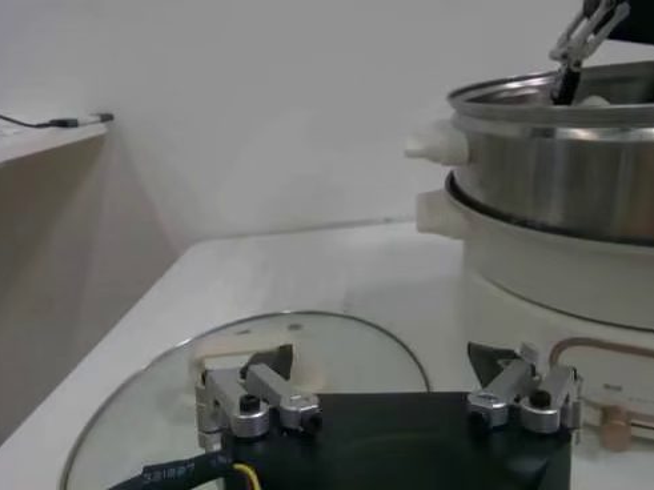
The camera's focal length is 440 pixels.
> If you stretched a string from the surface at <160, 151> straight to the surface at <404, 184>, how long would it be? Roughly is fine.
0.39 meters
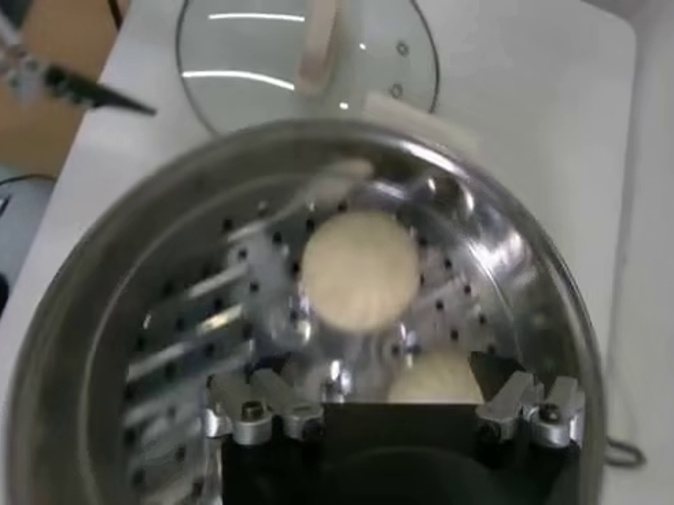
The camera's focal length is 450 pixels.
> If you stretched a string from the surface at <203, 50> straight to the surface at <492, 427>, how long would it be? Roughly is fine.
0.46 meters
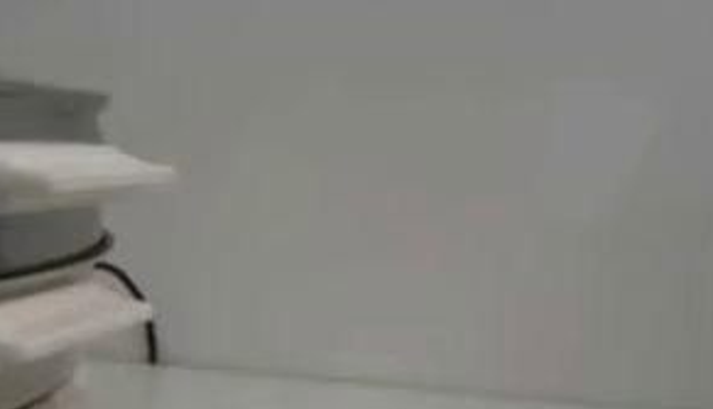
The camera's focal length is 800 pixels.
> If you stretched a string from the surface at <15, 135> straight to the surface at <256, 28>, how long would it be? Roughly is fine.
0.35 meters
